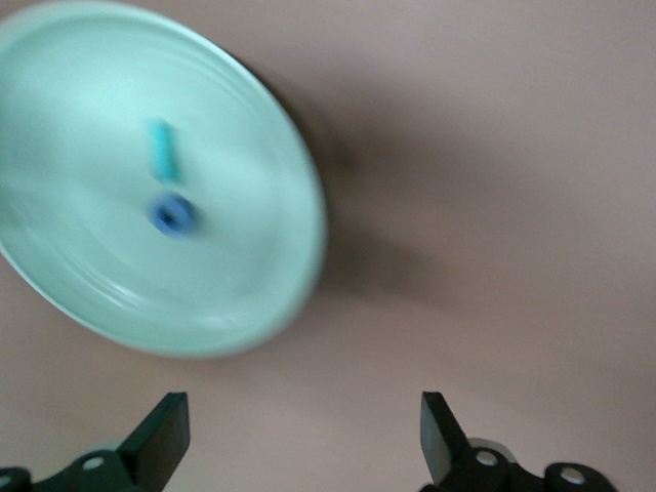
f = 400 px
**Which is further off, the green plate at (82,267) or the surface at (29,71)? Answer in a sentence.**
Of the green plate at (82,267) and the surface at (29,71), the more remote from the camera is the green plate at (82,267).

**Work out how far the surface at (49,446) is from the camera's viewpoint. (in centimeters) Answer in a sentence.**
From where the picture was taken, the surface at (49,446) is about 36.8 cm away.

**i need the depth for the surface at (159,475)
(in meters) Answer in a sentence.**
The surface at (159,475) has a depth from the camera of 0.124 m.

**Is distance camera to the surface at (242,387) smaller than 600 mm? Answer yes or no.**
Yes

